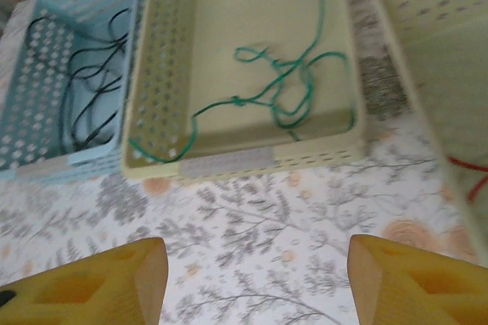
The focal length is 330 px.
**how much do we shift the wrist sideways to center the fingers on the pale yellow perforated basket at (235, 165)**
1.3 cm to the left

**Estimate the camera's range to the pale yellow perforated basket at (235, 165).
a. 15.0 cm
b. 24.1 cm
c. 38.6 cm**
b. 24.1 cm

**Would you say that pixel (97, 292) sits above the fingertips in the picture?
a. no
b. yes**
a. no

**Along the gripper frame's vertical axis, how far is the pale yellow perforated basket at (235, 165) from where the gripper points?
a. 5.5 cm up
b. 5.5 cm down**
b. 5.5 cm down

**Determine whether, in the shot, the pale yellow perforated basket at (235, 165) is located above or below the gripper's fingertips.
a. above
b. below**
a. above

